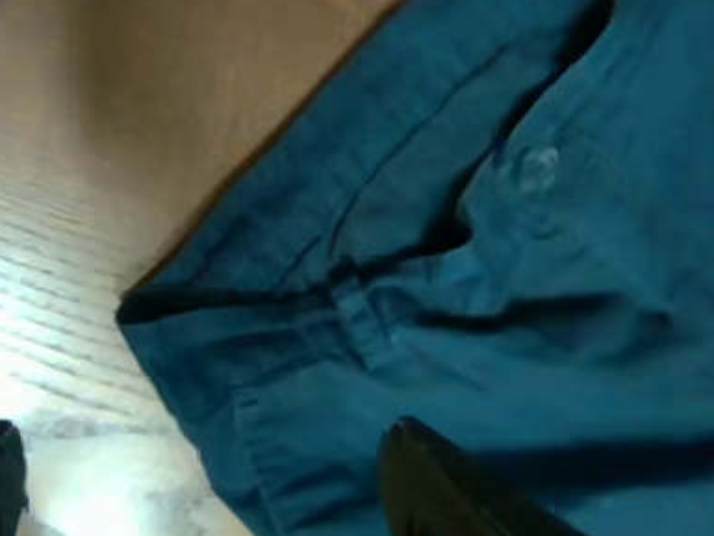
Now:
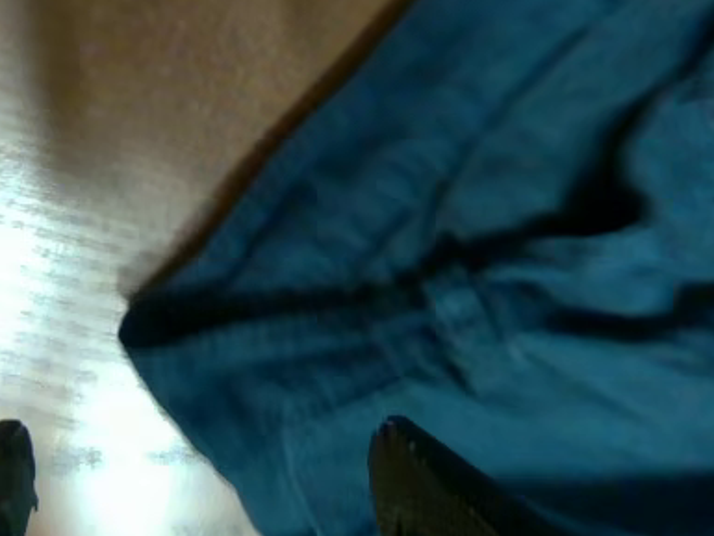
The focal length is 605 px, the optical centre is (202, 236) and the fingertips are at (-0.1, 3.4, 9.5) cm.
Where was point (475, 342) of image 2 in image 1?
[367, 331]
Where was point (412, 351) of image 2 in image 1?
[324, 338]
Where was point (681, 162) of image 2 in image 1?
[497, 211]
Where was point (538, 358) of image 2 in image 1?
[412, 345]
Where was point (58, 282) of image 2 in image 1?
[72, 284]
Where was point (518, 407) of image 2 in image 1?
[402, 381]
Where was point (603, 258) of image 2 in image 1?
[449, 272]
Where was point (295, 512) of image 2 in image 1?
[243, 469]
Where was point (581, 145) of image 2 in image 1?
[432, 199]
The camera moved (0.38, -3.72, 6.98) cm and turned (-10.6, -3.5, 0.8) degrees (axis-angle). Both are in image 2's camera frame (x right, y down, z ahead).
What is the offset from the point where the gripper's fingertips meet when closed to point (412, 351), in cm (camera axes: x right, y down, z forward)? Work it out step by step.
In image 1: (324, 338)
Lens distortion: small
Corrected for the turn = (324, 338) rotated by (10.6, 3.5, -0.8) degrees = (362, 224)
Parallax in y = 224 - 351 = -127 px
Pixels from centre = 224 - 236 = -12 px
Depth = (focal length * move down - pixels from centre * move ahead) / parallax = (605 * (-3.72) - (-12) * 6.98) / (-127) = (-2250.6 - (-83.76)) / (-127) = -2166.84 / (-127) = 17.1 cm
Right of the camera = (x - centre x) * depth / focal length = (412 - 202) * 17.1 / 605 = 5.9 cm
Down from the camera = (y - centre y) * depth / focal length = (351 - 236) * 17.1 / 605 = 3.3 cm
From the fingertips = (right, down, depth) - fingertips = (5.9, 3.3, 17.1) - (-0.1, 3.4, 9.5) = (6.0, -0.1, 7.6) cm
Between the fingers? no
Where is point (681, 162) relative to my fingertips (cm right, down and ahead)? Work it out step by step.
In image 1: (497, 211)
Lens distortion: small
Corrected for the turn = (497, 211) rotated by (10.6, 3.5, -0.8) degrees = (552, 89)
Parallax in x = 552 - 681 = -129 px
Pixels from centre = 552 - 202 = 350 px
Depth = (focal length * move right - pixels from centre * move ahead) / parallax = (605 * 0.38 - 350 * 6.98) / (-129) = (229.9 - 2443) / (-129) = -2213.1 / (-129) = 17.2 cm
Right of the camera: about 13.8 cm
Down from the camera: about -2.1 cm
From the fingertips = (right, down, depth) - fingertips = (13.8, -2.1, 17.2) - (-0.1, 3.4, 9.5) = (13.9, -5.5, 7.7) cm
Between the fingers? no
